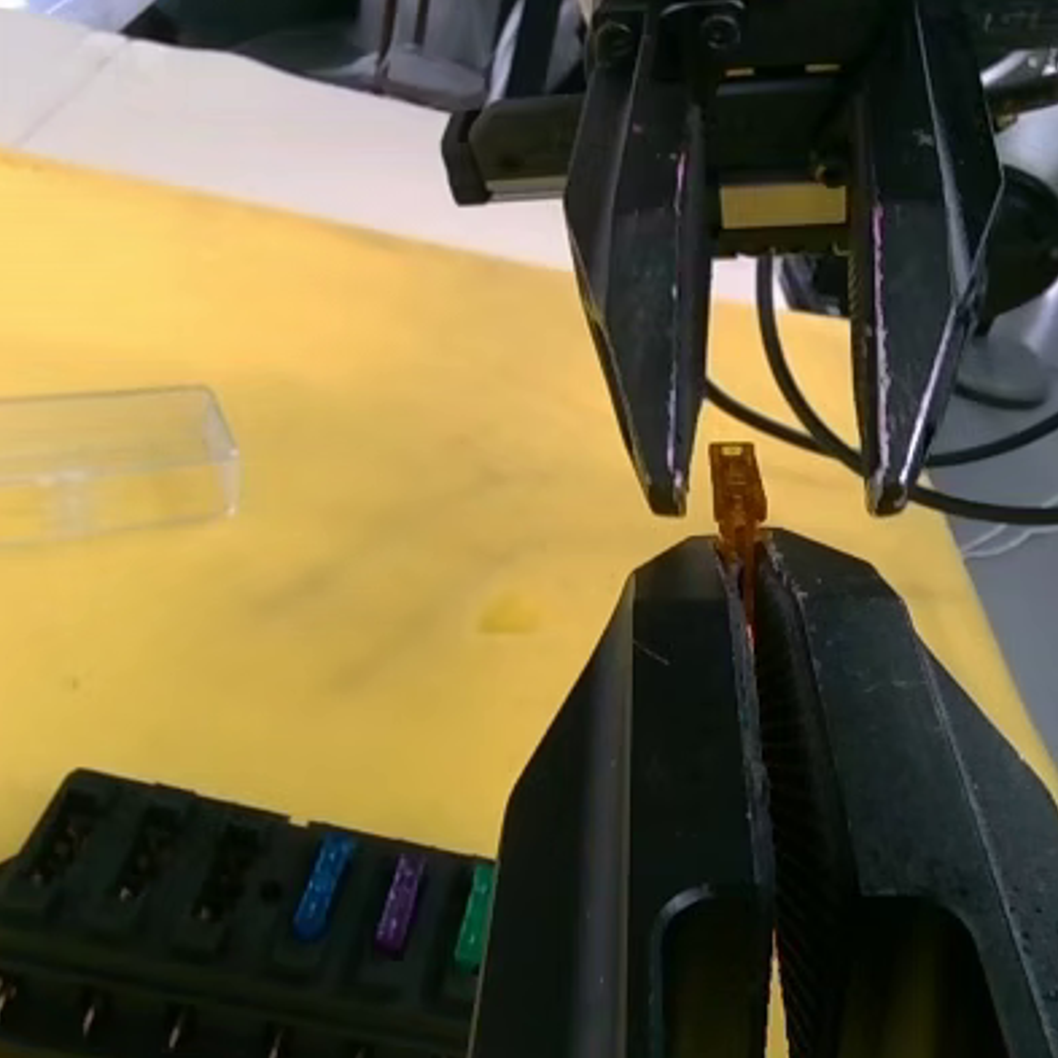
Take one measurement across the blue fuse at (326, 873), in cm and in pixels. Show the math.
True span ≈ 2.2 cm
Edge pixels: (303, 940), (341, 834)
Span in pixels = √((341 − 303)² + (940 − 834)²) = 113 px
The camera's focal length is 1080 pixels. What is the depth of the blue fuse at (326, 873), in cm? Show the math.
Depth = focal length × true span / span in pixels = 1080 × 2.2 / 113 = 21.0 cm
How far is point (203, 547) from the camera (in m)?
0.314
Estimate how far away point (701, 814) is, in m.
0.061
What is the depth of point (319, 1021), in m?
0.192
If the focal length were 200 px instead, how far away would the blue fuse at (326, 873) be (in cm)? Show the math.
Depth = focal length × true span / span in pixels = 200 × 2.2 / 113 = 3.9 cm
